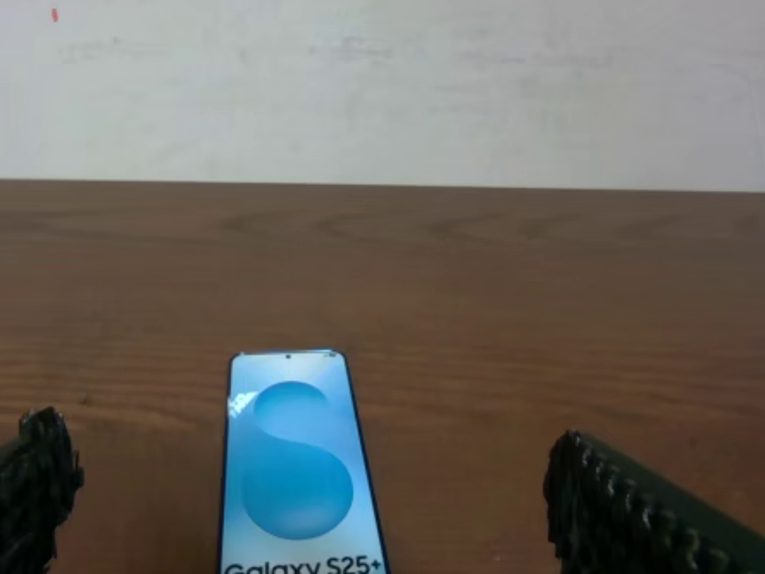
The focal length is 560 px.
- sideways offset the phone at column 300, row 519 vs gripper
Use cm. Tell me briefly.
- I'd say 0.5 centimetres to the left.
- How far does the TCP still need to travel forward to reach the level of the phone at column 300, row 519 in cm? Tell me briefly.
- 11.0 centimetres from the fingertips.
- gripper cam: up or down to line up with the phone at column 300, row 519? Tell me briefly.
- Go down to aim at the phone at column 300, row 519.
